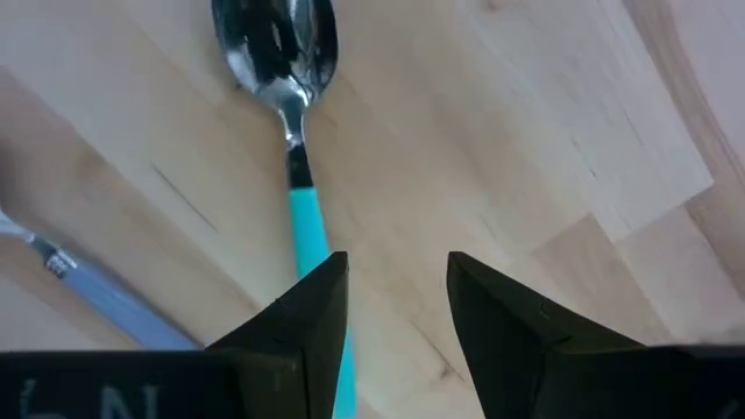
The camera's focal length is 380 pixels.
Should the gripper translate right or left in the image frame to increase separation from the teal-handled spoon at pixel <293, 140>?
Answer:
right
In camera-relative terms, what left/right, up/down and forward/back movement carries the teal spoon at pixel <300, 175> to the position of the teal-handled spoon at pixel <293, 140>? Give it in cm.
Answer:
0.2 centimetres left, 1.2 centimetres up and 0.2 centimetres back
